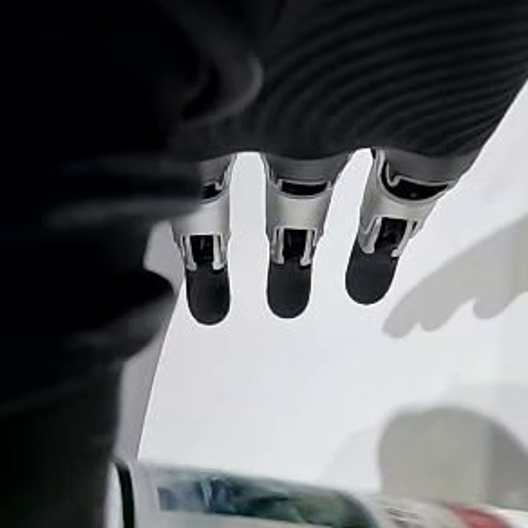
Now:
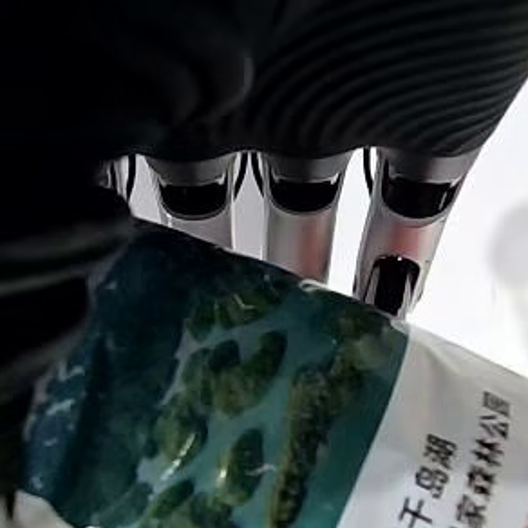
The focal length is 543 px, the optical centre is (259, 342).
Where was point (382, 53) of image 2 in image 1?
on the gripper
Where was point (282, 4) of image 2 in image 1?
on the gripper
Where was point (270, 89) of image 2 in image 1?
on the gripper
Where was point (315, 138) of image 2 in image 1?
on the gripper
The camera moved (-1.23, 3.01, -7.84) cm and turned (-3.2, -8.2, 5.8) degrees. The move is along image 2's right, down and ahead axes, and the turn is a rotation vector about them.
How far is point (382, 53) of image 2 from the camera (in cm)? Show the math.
In image 1: it moves with the camera, so can't triangulate
Depth ≈ 6.2 cm
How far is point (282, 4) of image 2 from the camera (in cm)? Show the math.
In image 1: it moves with the camera, so can't triangulate
Depth ≈ 5.3 cm
